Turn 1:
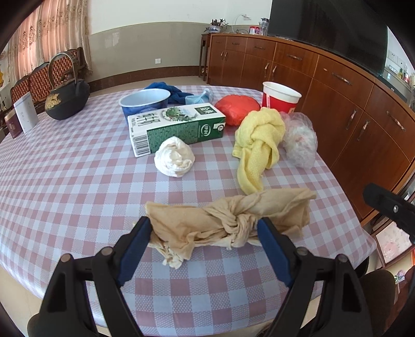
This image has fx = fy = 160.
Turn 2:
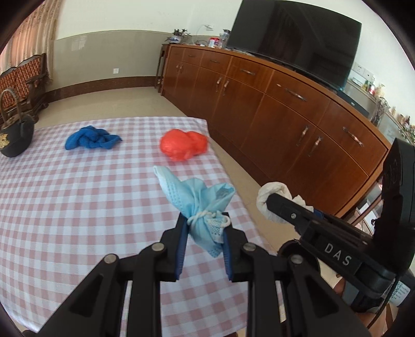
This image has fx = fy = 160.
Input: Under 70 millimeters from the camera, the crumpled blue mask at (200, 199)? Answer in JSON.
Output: {"value": false}
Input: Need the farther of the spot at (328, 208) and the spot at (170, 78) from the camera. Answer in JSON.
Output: {"value": "spot at (170, 78)"}
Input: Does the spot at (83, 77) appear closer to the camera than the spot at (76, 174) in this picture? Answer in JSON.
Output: {"value": false}
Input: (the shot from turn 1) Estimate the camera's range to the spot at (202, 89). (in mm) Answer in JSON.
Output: {"value_mm": 399}
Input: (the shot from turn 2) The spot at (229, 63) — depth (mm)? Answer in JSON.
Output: {"value_mm": 940}
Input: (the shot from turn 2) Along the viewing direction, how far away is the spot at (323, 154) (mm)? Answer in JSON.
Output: {"value_mm": 628}
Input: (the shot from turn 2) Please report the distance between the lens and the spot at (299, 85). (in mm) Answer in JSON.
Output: {"value_mm": 622}
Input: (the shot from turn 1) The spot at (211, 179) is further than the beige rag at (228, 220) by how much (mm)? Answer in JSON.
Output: {"value_mm": 68}
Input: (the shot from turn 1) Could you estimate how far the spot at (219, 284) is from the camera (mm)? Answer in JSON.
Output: {"value_mm": 102}
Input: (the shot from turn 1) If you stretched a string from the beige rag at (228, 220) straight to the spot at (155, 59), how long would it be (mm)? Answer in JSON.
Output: {"value_mm": 2618}
